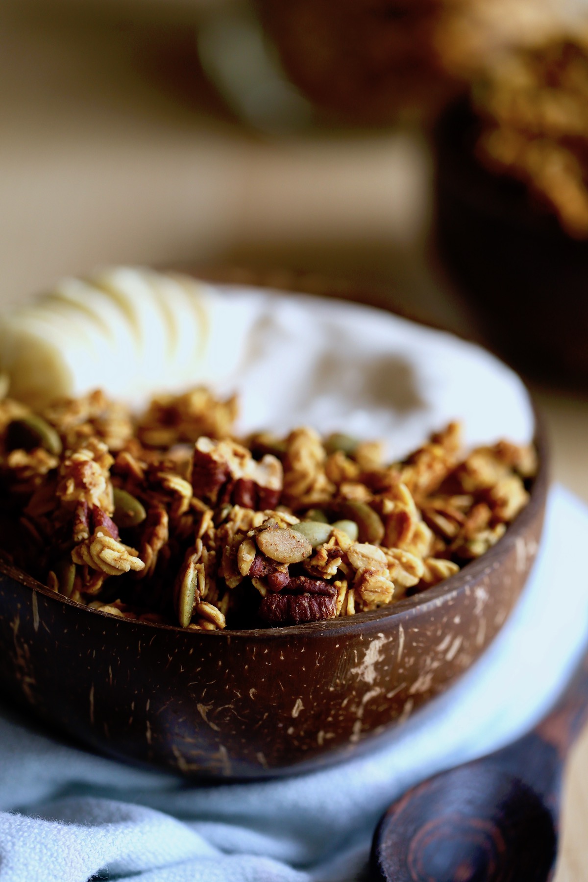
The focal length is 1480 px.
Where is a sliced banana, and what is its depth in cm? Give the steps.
Location: (140, 321)
Edge pixels: (117, 266), (168, 385)
Size in pixels = √((168 - 117)² + (385 - 266)²) = 129 px
Actual size ≈ 3.5 cm
Depth = focal length × actual size / size in pixels = 1480 × 3.5 / 129 = 40.2 cm
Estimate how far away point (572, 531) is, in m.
0.407
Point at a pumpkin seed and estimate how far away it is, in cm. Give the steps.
Location: (188, 595)
Edge pixels: (183, 627), (192, 566)
Size in pixels = √((192 - 183)² + (627 - 566)²) = 62 px
Actual size ≈ 1.2 cm
Depth = focal length × actual size / size in pixels = 1480 × 1.2 / 62 = 28.6 cm
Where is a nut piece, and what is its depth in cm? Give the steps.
Location: (297, 608)
Edge pixels: (259, 611), (336, 605)
Size in pixels = √((336 - 259)² + (611 - 605)²) = 77 px
Actual size ≈ 1.5 cm
Depth = focal length × actual size / size in pixels = 1480 × 1.5 / 77 = 28.8 cm
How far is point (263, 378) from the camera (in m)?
0.399
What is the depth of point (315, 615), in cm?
29.4
